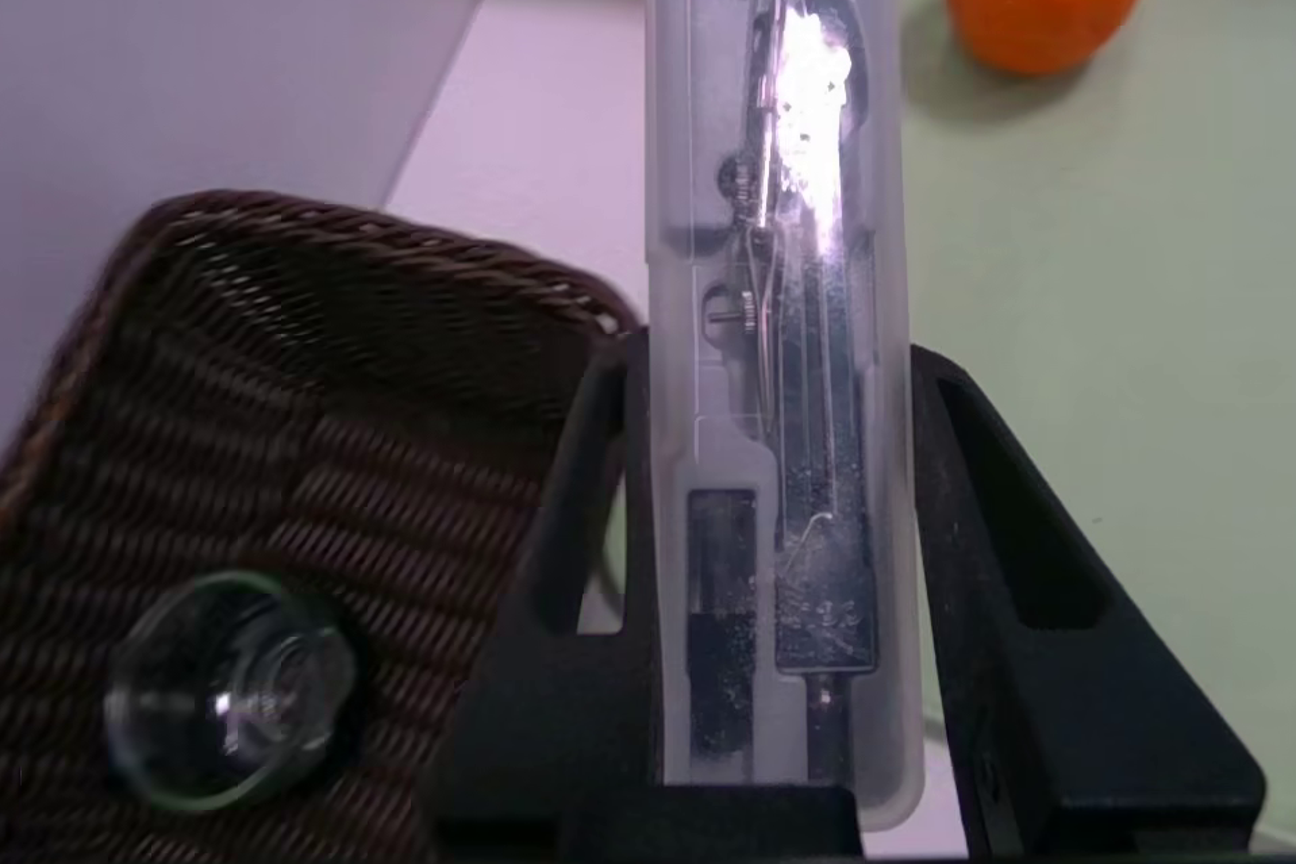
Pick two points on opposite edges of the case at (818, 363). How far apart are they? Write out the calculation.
True size ≈ 4.4 cm
Edge pixels: (651, 369), (909, 360)
Size in pixels = √((909 − 651)² + (369 − 360)²) = 258 px
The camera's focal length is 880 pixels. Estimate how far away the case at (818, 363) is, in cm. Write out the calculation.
Depth = focal length × true size / size in pixels = 880 × 4.4 / 258 = 15.0 cm
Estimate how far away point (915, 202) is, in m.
0.353
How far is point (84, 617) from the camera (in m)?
0.298
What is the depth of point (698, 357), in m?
0.146
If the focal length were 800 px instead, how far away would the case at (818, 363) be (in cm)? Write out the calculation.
Depth = focal length × true size / size in pixels = 800 × 4.4 / 258 = 13.6 cm
